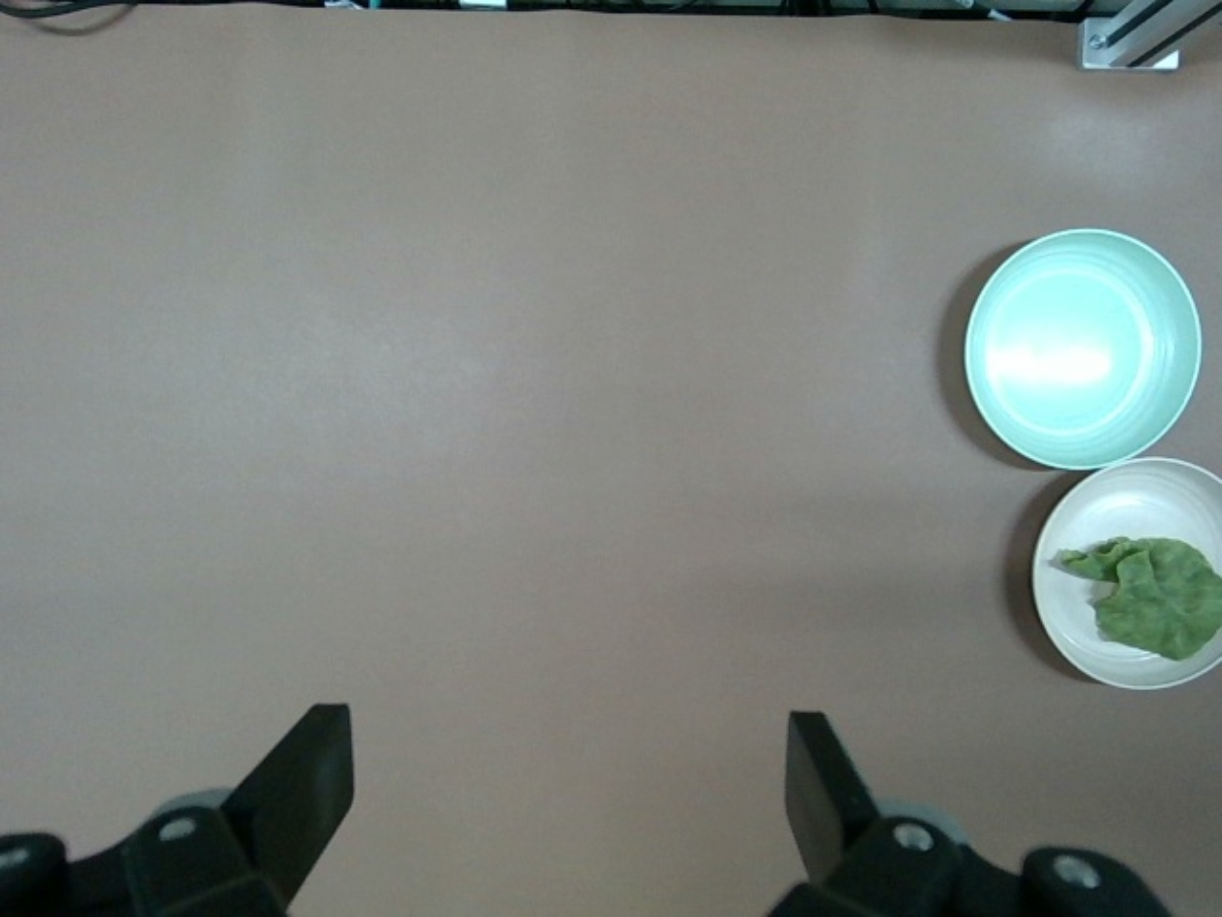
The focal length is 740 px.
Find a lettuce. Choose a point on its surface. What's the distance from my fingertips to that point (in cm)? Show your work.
Where the fingertips would meet: at (570, 746), depth ≈ 16.4 cm
Lettuce: at (1158, 593), depth ≈ 62.9 cm
Ahead = object depth - fingertip depth = 62.9 - 16.4 = 46.5 cm
Right of the fingertips ≈ 47.4 cm
Down from the fingertips ≈ 4.6 cm
Total distance = √(ahead² + right² + down²) = √(46.5² + 47.4² + 4.6²) = 66.6 cm
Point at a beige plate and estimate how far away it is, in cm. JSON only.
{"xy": [1077, 621], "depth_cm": 63.9}
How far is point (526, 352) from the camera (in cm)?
62.6
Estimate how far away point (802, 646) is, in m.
0.64
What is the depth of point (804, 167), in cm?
62.2
